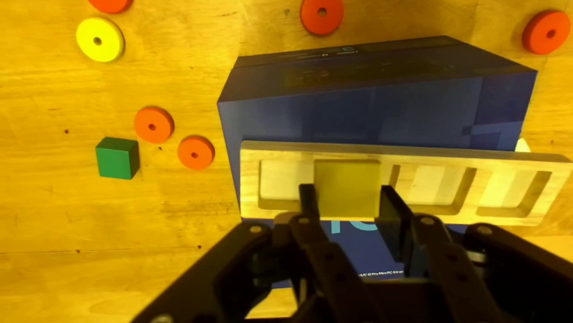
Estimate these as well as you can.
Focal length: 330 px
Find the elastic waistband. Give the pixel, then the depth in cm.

not in the image

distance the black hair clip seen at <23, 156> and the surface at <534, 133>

not in frame

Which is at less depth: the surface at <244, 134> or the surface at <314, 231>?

the surface at <314, 231>

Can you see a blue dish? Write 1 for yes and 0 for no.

0

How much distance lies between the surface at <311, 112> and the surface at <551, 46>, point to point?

25.3 cm

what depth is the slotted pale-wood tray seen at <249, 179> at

20.9 cm

